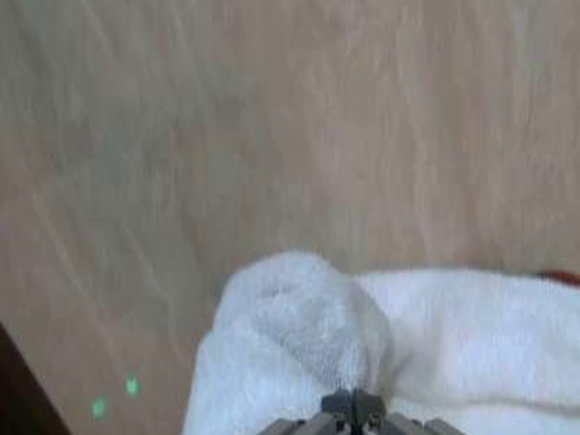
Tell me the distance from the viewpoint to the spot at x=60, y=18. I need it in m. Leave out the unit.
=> 0.262
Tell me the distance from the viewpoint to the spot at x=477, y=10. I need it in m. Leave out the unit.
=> 0.300
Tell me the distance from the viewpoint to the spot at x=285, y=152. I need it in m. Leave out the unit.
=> 0.307
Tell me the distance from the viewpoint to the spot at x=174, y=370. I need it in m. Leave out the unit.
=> 0.341
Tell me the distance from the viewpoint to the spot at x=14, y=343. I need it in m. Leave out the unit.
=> 0.312
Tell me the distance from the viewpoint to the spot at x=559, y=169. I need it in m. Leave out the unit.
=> 0.349
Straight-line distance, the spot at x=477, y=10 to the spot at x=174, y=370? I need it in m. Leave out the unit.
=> 0.292
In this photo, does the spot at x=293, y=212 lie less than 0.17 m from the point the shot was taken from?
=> no
